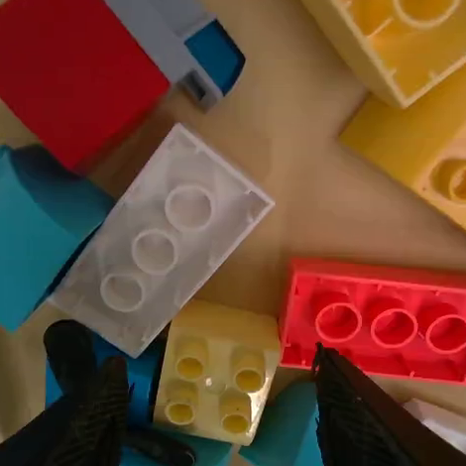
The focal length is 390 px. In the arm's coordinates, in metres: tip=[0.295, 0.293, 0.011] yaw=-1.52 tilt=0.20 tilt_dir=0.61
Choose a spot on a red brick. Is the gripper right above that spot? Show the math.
Red brick: at (392, 321)
Where the gripper would land: (228, 334)
Offset right in the picture ≈ 0.048 m
Offset up in the picture ≈ 0.001 m
Picture right, in the arm's axes = (cos(yaw), sin(yaw)) = (cos(-1.52), sin(-1.52)) = (0.051, -0.999)
Picture up, in the arm's axes = (-sin(yaw), cos(yaw)) = (0.999, 0.051)
Move = offset right * picture right + offset up * picture up = 0.048 * (0.051, -0.999) + 0.001 * (0.999, 0.051) = (0.003, -0.048) m
New position = tip + move = (0.295, 0.293) + (0.003, -0.048) = (0.298, 0.245) m
Distance to move = sqrt(0.003^2 + (-0.048)^2) = 0.048 m
Lined up (within 0.02 m)? 0.048 >= 0.02, so no
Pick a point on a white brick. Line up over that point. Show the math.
White brick: at (163, 238)
Where the gripper would land: (228, 334)
Offset right in the picture ≈ -0.019 m
Offset up in the picture ≈ 0.028 m
Picture right, in the arm's axes = (cos(yaw), sin(yaw)) = (cos(-1.52), sin(-1.52)) = (0.051, -0.999)
Picture up, in the arm's axes = (-sin(yaw), cos(yaw)) = (0.999, 0.051)
Move = offset right * picture right + offset up * picture up = -0.019 * (0.051, -0.999) + 0.028 * (0.999, 0.051) = (0.027, 0.020) m
New position = tip + move = (0.295, 0.293) + (0.027, 0.020) = (0.322, 0.313) m
Distance to move = sqrt(0.027^2 + 0.020^2) = 0.034 m
Already lined up (within 0.02 m)? 0.034 >= 0.02, so no
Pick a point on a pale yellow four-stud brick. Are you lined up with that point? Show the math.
Pale yellow four-stud brick: at (218, 373)
Where the gripper would land: (228, 334)
Offset right in the picture ≈ -0.003 m
Offset up in the picture ≈ -0.012 m
Picture right, in the arm's axes = (cos(yaw), sin(yaw)) = (cos(-1.52), sin(-1.52)) = (0.051, -0.999)
Picture up, in the arm's axes = (-sin(yaw), cos(yaw)) = (0.999, 0.051)
Move = offset right * picture right + offset up * picture up = -0.003 * (0.051, -0.999) + (-0.012) * (0.999, 0.051) = (-0.012, 0.002) m
New position = tip + move = (0.295, 0.293) + (-0.012, 0.002) = (0.283, 0.295) m
Distance to move = sqrt((-0.012)^2 + 0.002^2) = 0.012 m
Lined up (within 0.02 m)? 0.012 < 0.02, so yes
